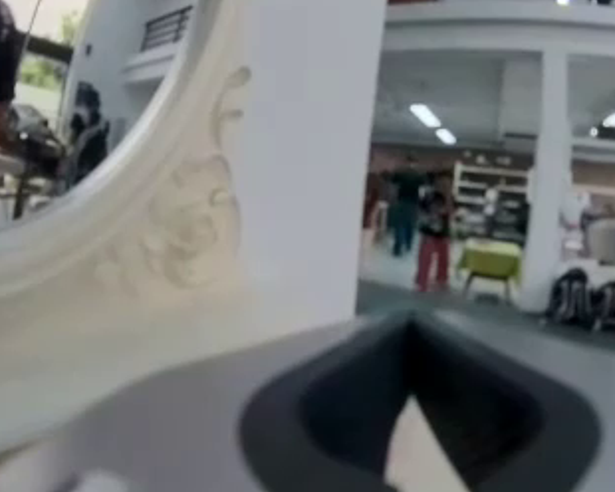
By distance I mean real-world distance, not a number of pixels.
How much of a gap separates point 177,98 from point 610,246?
1.374ft

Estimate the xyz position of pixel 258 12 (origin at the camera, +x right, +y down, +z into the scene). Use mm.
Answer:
(-94, -331, 368)

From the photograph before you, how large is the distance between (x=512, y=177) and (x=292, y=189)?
5.614m

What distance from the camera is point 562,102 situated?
5.221 ft

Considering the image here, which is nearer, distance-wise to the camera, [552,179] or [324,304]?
[324,304]

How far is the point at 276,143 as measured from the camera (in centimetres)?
49.9

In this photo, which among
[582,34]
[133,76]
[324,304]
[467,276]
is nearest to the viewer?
[324,304]

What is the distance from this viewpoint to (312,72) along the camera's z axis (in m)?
0.531

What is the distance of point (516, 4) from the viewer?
5.114 ft

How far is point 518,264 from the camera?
2.587 m

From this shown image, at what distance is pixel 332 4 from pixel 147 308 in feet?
2.112

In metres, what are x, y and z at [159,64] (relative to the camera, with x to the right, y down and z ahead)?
(-2.342, -2.466, 3.927)

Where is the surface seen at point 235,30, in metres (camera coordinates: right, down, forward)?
(-0.115, -0.274, 0.344)

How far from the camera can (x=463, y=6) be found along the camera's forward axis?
183.5 cm

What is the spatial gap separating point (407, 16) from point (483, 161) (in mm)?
3771

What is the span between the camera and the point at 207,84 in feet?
1.124

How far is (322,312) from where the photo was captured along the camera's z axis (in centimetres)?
79.0

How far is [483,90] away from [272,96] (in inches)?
145.24

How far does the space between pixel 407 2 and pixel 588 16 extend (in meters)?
1.790

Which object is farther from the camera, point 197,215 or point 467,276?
point 467,276

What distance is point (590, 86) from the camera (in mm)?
1934

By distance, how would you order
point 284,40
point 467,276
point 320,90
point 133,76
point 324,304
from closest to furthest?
point 284,40 → point 320,90 → point 324,304 → point 467,276 → point 133,76

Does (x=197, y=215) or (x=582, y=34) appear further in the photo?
(x=582, y=34)
